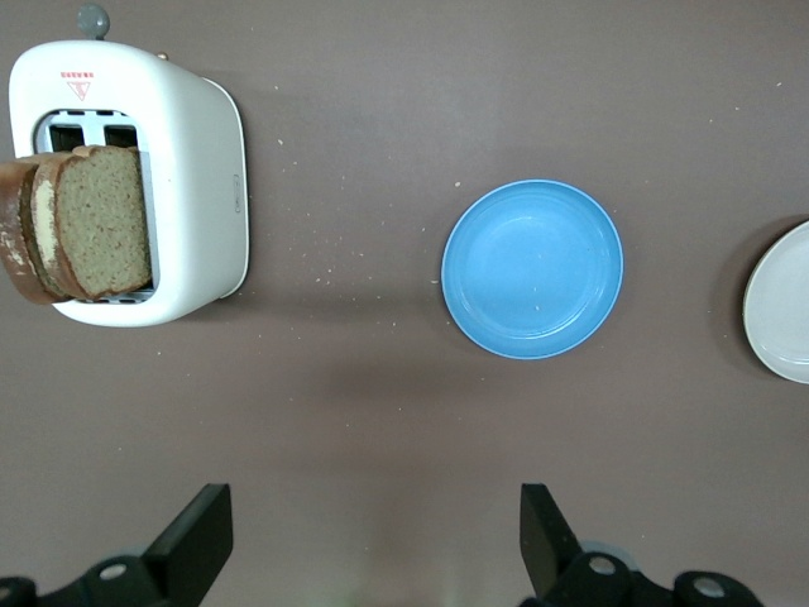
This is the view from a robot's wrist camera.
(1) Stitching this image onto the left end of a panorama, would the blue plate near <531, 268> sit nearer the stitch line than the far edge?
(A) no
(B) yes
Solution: (B)
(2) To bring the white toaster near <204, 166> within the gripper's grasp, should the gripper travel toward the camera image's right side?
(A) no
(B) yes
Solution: (A)
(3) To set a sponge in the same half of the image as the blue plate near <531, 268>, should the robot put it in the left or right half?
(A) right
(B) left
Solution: (A)
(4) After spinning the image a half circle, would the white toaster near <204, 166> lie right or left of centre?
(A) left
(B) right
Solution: (B)
